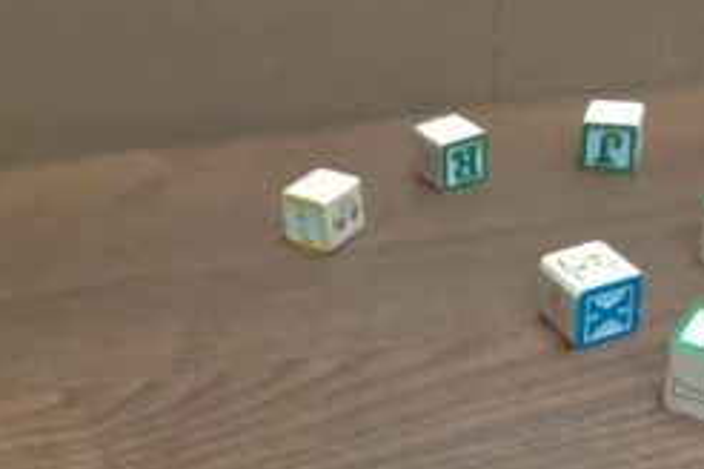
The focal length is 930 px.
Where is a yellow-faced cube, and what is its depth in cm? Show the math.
Position in the image: (324, 210)
Opposite edges: (321, 170), (321, 250)
Apparent span = 250 - 170 = 80 px
Real span ≈ 4.1 cm
Depth = focal length * real span / apparent span = 930 * 4.1 / 80 = 47.7 cm
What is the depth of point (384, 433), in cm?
35.7
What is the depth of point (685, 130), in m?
0.558
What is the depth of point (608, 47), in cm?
61.6
